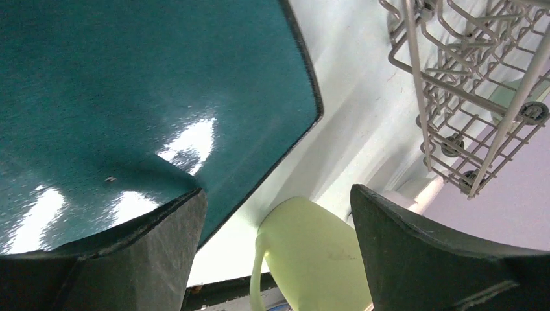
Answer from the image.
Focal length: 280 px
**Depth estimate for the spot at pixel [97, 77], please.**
9.2 cm

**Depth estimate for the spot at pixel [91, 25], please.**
8.3 cm

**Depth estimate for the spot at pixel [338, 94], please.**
20.0 cm

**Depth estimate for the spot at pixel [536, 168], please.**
66.1 cm

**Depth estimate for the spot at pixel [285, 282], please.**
20.8 cm

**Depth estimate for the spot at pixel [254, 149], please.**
17.0 cm

